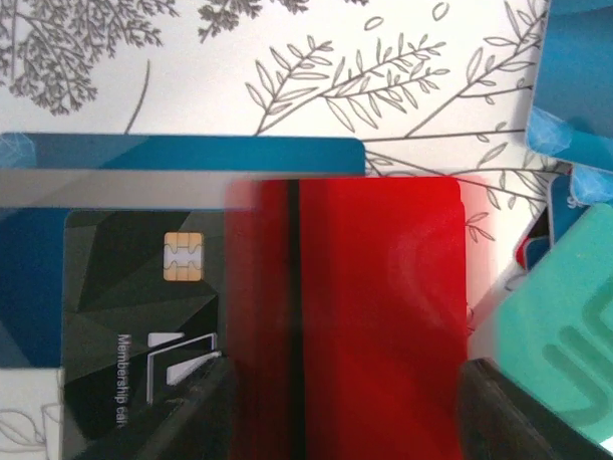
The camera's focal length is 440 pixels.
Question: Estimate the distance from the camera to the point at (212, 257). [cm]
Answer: About 10.1 cm from the camera.

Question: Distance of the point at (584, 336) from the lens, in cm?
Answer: 9.4 cm or so.

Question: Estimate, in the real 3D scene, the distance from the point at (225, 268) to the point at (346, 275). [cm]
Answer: I'd say 2.8 cm.

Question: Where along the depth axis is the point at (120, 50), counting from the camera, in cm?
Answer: I'd say 10.4 cm.

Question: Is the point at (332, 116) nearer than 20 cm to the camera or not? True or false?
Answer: true

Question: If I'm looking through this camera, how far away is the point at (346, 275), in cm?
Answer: 9.7 cm, roughly.

